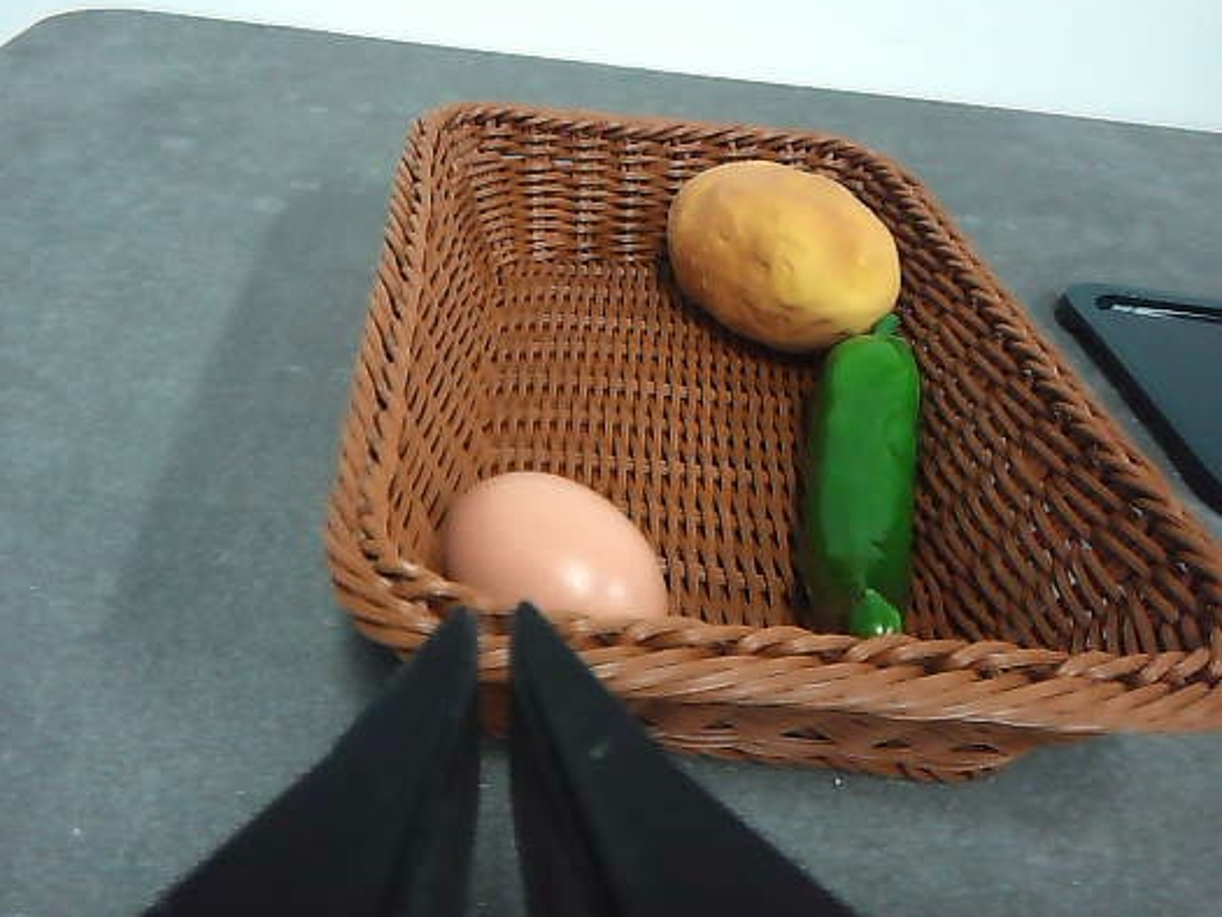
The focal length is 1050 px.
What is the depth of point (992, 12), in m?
0.692
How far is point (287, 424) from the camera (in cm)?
34.6
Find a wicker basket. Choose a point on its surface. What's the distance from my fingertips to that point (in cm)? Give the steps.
Where the fingertips would meet: pixel (503, 637), depth ≈ 12.3 cm
Wicker basket: pixel (531, 340), depth ≈ 38.3 cm
Forward = object depth - fingertip depth = 38.3 - 12.3 = 26.0 cm
Right of the fingertips ≈ 1.2 cm
Down from the fingertips ≈ -4.5 cm
Distance = √(forward² + right² + down²) = √(26.0² + 1.2² + (-4.5)²) = 26.4 cm
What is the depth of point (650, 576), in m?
0.245
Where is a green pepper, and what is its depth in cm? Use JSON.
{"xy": [867, 399], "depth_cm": 31.6}
